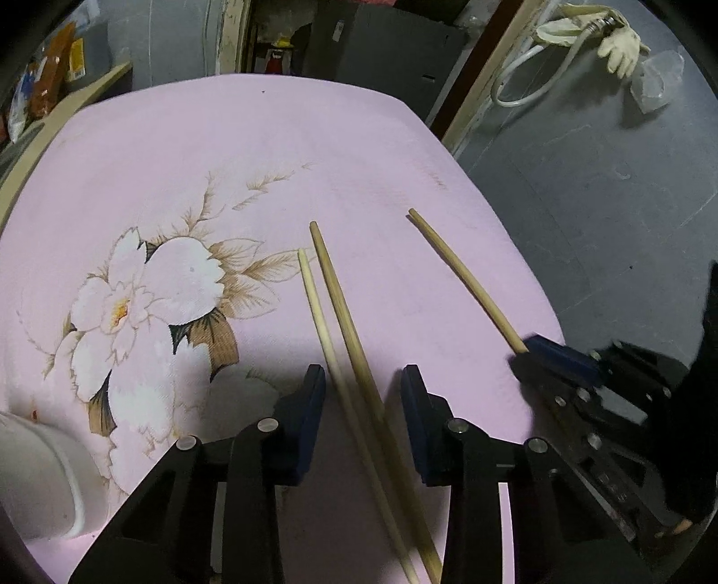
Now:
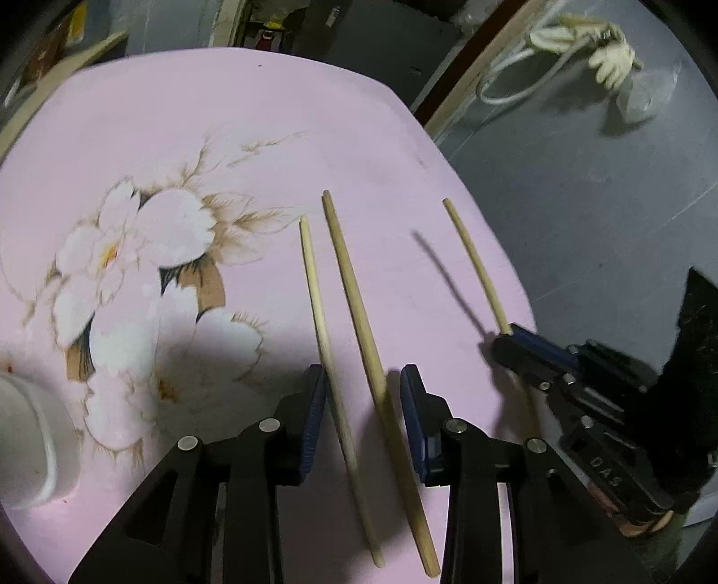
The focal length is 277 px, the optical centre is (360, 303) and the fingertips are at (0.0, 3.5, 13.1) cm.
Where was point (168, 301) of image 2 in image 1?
[182, 360]
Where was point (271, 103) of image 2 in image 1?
[276, 134]
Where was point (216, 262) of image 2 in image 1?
[227, 317]
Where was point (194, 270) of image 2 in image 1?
[205, 326]
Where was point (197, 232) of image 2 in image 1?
[206, 285]
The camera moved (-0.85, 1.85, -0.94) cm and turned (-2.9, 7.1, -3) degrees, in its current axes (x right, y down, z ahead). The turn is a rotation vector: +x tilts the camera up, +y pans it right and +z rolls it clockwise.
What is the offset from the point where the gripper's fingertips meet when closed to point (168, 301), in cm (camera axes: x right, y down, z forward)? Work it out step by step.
Match in image 1: (182, 360)
Lens distortion: significant, but it mostly cancels in the depth
Corrected for the turn = (182, 360) rotated by (2.9, -7.1, 3) degrees = (128, 339)
Parallax in x = 128 - 168 = -40 px
Pixels from centre = 128 - 360 = -232 px
Depth = (focal length · move right - pixels from centre · move ahead) / parallax = (277 · (-0.85) - (-232) · (-0.94)) / (-40) = (-235.45 - 218.08) / (-40) = -453.53 / (-40) = 11.3 cm
Right of the camera ≈ -9.5 cm
Down from the camera ≈ -0.1 cm
From the fingertips = (right, down, depth) - fingertips = (-9.5, -0.1, 11.3) - (0.0, 3.5, 13.1) = (-9.5, -3.6, -1.8) cm
If I closed now, would that point be between the fingertips? no
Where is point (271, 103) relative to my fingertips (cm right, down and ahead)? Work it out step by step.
Match in image 1: (276, 134)
Lens distortion: too large to triangulate
Estimated depth ≈ 19.2 cm
Right of the camera ≈ -8.1 cm
Down from the camera ≈ -18.0 cm
From the fingertips = (right, down, depth) - fingertips = (-8.1, -18.0, 19.2) - (0.0, 3.5, 13.1) = (-8.1, -21.5, 6.1) cm
If I closed now, would that point be between the fingertips? no
